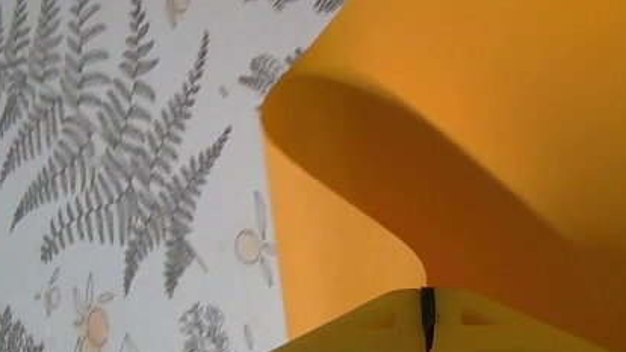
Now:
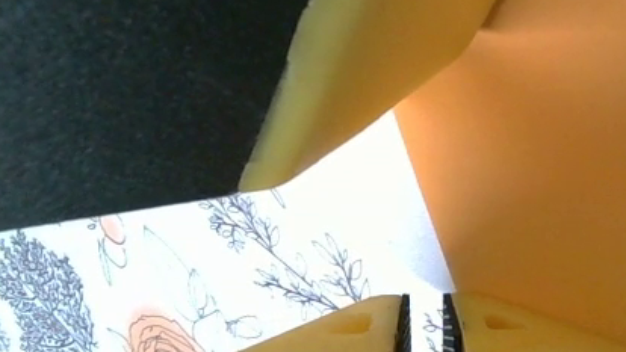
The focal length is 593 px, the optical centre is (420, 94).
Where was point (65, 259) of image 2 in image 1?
[40, 347]
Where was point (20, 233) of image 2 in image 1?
[8, 313]
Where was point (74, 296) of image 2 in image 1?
out of view
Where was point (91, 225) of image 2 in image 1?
[77, 323]
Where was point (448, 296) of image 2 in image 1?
on the gripper
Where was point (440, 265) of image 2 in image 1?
out of view
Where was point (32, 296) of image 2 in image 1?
out of view
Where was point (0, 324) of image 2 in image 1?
out of view
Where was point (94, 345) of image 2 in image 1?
out of view
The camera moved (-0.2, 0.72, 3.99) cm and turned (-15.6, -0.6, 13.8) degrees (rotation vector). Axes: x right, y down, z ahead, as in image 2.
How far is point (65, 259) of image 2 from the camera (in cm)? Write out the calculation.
Match in image 1: (40, 347)
Lens distortion: small
Without the rotation = (40, 347) rotated by (15.6, 0.6, -13.8) degrees = (128, 245)
Shift in x = 128 - 65 = 63 px
Pixels from centre = 128 - 420 = -292 px
Depth = (focal length * move right - pixels from centre * move ahead) / shift = (593 * (-0.2) - (-292) * 3.99) / 63 = (-118.6 - (-1165.08)) / 63 = 1046.48 / 63 = 16.6 cm
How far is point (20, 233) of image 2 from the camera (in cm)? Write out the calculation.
Match in image 1: (8, 313)
Lens distortion: small
Without the rotation = (8, 313) rotated by (15.6, 0.6, -13.8) degrees = (89, 225)
Shift in x = 89 - 20 = 69 px
Pixels from centre = 89 - 420 = -331 px
Depth = (focal length * move right - pixels from centre * move ahead) / shift = (593 * (-0.2) - (-331) * 3.99) / 69 = (-118.6 - (-1320.69)) / 69 = 1202.09 / 69 = 17.4 cm
